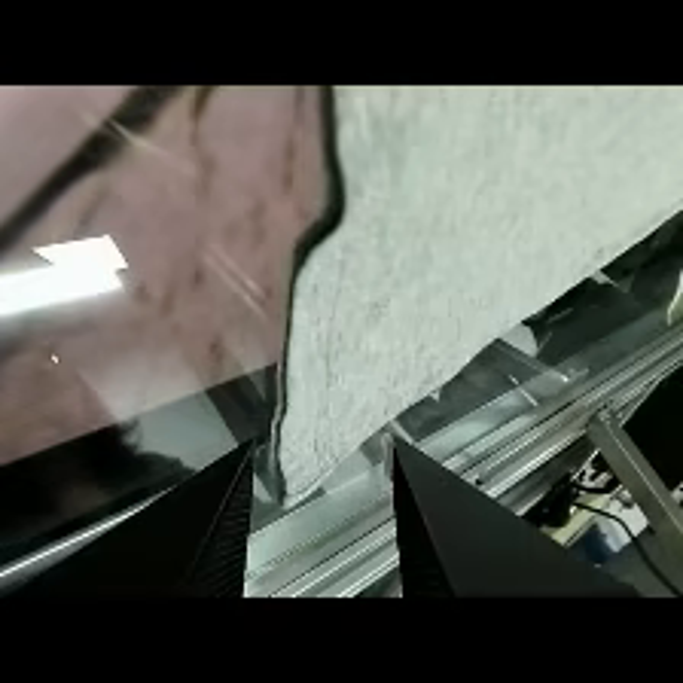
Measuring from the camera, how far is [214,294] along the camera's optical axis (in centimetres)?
23.6

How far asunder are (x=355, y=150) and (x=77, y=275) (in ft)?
0.309

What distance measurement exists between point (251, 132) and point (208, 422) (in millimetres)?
134

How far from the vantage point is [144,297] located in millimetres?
216

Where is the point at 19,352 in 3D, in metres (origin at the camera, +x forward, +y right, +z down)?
(0.200, -0.081, 0.000)

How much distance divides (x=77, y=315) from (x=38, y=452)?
0.060m

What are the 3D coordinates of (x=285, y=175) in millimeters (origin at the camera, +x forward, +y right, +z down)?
(217, -10, -53)

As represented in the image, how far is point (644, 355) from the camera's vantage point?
0.626 m

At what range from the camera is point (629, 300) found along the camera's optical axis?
20.76 inches

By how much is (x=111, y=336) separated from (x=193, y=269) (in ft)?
0.104

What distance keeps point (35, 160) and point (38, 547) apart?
0.174m

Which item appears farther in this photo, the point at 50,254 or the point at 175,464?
the point at 175,464

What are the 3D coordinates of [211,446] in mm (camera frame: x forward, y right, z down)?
(311, -45, 40)

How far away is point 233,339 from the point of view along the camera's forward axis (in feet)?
0.860

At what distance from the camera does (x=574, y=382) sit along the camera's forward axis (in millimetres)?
552

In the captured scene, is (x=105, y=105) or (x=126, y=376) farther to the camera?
(x=126, y=376)

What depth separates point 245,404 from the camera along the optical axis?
11.94 inches

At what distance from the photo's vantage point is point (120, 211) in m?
0.186

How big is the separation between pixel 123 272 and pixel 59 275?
19 millimetres

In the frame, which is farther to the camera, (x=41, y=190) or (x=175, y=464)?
(x=175, y=464)

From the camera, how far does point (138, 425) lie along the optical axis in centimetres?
26.3
